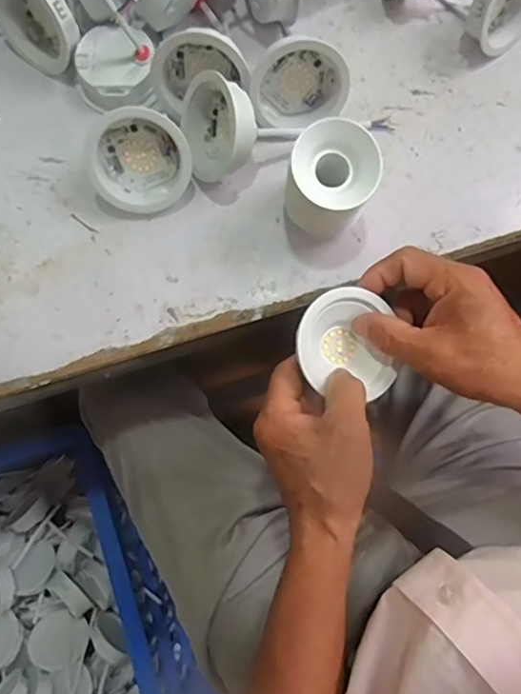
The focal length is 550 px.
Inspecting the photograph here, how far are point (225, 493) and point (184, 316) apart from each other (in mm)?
184

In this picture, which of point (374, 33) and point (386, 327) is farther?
point (374, 33)

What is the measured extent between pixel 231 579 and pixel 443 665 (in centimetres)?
22.2

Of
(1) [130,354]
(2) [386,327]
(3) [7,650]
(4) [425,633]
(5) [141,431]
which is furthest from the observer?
(3) [7,650]

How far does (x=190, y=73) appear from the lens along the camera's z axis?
40.9cm

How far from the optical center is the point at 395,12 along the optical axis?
44.4 cm

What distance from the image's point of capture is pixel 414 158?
0.420 metres

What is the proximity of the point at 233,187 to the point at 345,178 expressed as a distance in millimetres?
98

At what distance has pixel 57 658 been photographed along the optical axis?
712mm

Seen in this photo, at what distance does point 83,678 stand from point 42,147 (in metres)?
0.634

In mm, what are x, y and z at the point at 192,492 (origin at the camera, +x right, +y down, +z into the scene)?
(-60, 130, 501)

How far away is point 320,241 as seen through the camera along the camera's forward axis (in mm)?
408

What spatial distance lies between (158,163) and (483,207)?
0.798 ft

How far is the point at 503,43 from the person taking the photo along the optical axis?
431mm

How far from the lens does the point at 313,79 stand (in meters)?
0.405

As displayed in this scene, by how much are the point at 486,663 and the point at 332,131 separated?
1.010 feet

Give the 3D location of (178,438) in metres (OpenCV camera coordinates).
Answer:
(-0.077, 0.086, 0.528)

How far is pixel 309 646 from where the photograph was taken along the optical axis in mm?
305

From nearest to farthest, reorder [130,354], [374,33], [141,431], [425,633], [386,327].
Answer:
[425,633] < [386,327] < [130,354] < [374,33] < [141,431]

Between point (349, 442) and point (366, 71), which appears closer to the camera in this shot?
point (349, 442)

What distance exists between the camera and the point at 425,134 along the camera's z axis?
0.424m

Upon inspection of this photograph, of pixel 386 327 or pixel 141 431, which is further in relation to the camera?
pixel 141 431

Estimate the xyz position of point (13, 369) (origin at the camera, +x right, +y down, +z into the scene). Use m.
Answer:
(-0.175, 0.016, 0.398)
